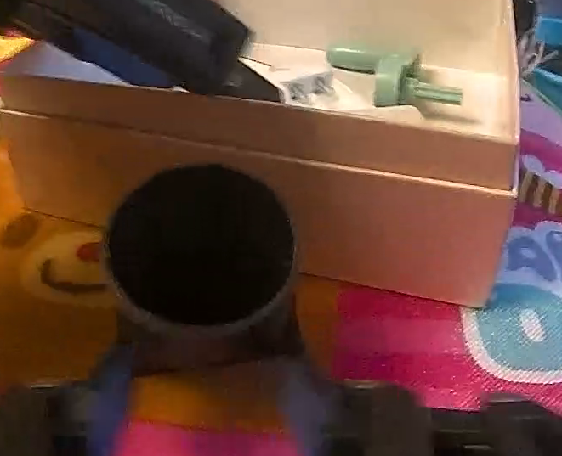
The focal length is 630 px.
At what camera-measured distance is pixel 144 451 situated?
17.8 cm

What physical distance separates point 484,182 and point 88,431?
0.466 ft

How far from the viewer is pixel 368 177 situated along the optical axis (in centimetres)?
19.7

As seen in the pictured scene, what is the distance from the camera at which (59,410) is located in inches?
3.43

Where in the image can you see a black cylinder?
[201,261]

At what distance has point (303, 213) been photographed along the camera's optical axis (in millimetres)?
214

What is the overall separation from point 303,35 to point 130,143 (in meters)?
0.193

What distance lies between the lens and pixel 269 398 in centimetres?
19.4

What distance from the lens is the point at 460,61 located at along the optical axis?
0.353 metres

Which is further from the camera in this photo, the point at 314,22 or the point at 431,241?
the point at 314,22

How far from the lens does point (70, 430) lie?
8.5cm

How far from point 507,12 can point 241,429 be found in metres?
0.242

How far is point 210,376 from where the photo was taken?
20.0 cm

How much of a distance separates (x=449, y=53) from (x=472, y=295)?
0.189 metres

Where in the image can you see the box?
[287, 188]

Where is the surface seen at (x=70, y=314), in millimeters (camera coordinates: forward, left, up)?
(219, 76, -32)

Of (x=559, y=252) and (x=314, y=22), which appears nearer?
(x=559, y=252)

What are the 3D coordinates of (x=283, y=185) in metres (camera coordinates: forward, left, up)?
(0.209, -0.001, 0.014)

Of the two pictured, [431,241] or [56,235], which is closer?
[431,241]
